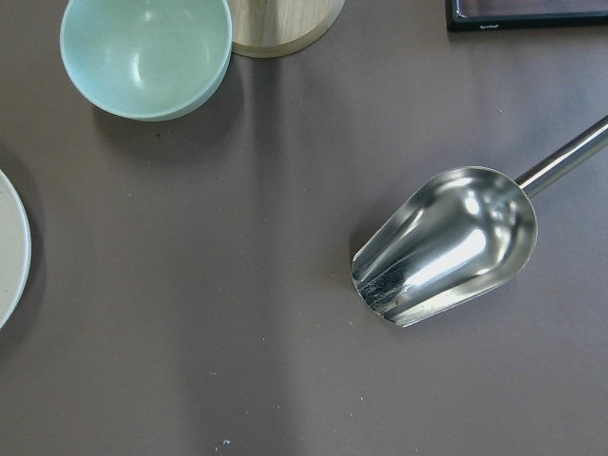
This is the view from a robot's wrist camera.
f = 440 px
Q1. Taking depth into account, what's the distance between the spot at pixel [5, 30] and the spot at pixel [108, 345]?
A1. ~30.1 cm

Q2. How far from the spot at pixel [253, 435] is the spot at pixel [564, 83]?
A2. ~40.2 cm

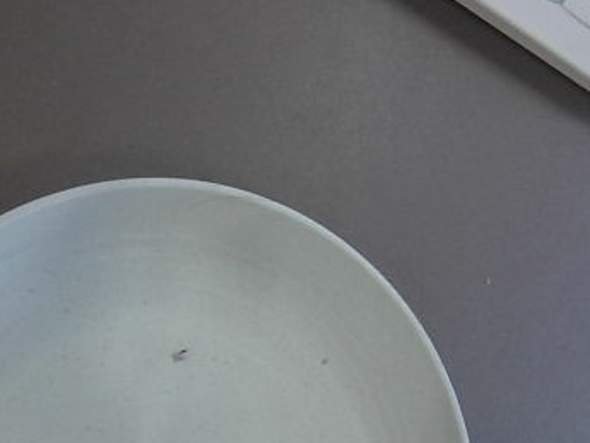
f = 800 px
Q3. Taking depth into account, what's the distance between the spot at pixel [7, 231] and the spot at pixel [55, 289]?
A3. ~2.8 cm

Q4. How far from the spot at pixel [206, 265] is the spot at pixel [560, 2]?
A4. ~21.5 cm

